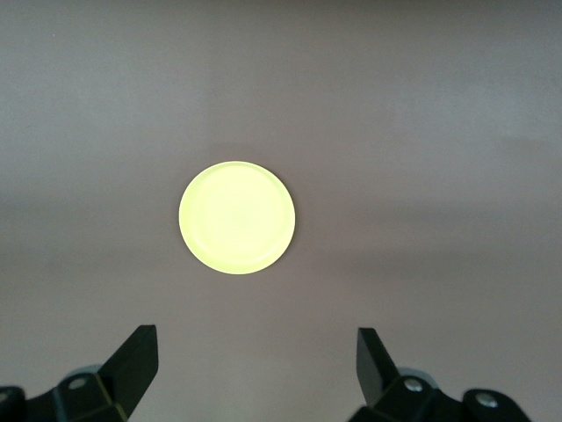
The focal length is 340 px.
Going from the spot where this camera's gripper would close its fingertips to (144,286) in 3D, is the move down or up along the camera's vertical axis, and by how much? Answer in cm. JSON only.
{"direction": "down", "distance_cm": 6.7}

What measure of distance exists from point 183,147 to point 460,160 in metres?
0.44

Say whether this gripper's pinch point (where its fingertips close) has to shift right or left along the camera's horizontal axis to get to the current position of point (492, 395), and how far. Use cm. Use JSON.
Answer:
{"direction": "right", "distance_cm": 7.1}

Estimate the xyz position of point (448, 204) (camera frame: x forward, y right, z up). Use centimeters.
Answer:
(55.9, 27.3, 1.3)

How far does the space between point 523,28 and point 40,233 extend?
0.83m

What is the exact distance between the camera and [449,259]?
57.8 cm

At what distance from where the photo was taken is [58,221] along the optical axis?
558 mm

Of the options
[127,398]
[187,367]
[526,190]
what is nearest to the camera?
[127,398]

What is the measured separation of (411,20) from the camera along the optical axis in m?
0.50

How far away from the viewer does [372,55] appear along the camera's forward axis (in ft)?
1.68

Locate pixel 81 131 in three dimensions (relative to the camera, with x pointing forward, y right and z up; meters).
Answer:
(0.530, -0.318, 0.127)

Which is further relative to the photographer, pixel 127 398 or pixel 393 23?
pixel 393 23

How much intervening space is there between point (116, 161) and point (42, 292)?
270 mm

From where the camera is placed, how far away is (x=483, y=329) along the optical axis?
604 mm

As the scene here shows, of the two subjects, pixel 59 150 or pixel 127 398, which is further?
pixel 59 150

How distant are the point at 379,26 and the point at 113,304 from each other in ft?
2.06

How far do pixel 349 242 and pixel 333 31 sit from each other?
1.081ft

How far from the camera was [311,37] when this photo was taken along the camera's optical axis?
0.51 metres

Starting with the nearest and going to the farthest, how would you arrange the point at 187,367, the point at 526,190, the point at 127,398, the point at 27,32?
the point at 127,398 < the point at 27,32 < the point at 526,190 < the point at 187,367

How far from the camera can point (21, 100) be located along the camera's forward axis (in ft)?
1.71

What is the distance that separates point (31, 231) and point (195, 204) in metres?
0.28

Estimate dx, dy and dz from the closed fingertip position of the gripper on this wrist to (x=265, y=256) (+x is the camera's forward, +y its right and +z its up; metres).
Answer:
(0.402, -0.018, -0.013)

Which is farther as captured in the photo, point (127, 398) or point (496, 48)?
point (496, 48)

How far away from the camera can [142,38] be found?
0.51 m

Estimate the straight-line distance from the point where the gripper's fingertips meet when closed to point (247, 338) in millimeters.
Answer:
475

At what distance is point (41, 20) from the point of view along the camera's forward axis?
1.638 ft

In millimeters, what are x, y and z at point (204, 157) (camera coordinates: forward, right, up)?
(540, -126, 87)
